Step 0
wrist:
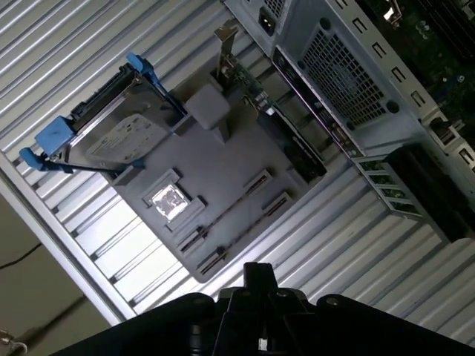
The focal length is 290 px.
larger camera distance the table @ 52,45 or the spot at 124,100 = The table @ 52,45.
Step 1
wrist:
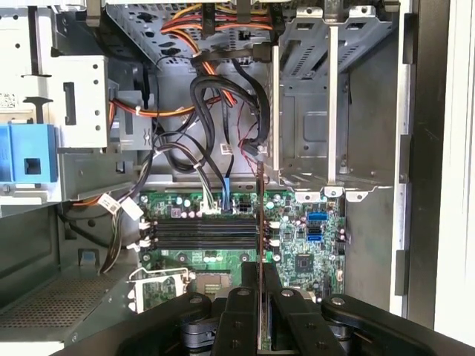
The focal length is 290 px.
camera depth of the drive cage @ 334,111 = 20.1 centimeters.
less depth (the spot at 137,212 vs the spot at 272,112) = The spot at 272,112.
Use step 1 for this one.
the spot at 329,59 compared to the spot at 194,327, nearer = The spot at 194,327.
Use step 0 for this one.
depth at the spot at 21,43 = 37.4 centimeters.
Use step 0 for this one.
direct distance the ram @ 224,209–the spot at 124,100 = 18.8 centimeters.
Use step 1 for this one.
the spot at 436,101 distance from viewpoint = 18.0 centimeters.
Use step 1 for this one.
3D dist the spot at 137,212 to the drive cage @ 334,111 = 23.0 centimeters.
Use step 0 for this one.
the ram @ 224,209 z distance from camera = 37.0 centimeters.
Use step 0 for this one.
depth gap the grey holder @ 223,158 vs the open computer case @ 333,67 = 11.4 centimeters.
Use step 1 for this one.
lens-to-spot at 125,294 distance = 32.6 centimeters.
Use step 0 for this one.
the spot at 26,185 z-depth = 37.7 centimeters.
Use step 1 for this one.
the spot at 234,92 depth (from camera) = 23.3 centimeters.
